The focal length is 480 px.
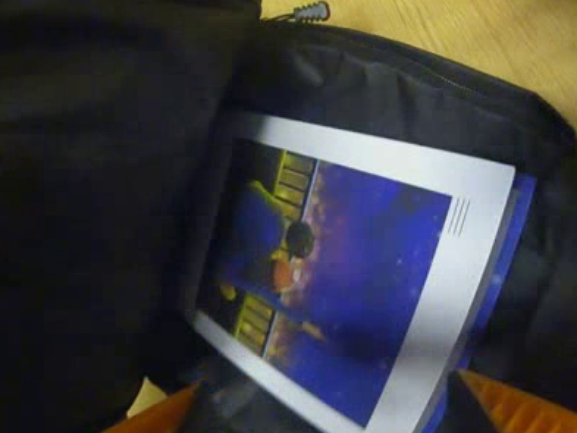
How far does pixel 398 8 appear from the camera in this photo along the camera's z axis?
0.934 ft

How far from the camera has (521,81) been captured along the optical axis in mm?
228

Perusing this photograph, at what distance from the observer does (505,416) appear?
113 millimetres

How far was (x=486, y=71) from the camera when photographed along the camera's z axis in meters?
0.241

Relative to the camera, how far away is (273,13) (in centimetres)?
37.2

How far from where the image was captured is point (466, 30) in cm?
25.2

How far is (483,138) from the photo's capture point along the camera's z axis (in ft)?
0.683

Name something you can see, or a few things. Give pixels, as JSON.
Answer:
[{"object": "blue book", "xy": [347, 276]}, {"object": "schoolbag", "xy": [11, 165]}]

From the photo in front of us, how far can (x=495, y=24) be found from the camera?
0.784 feet
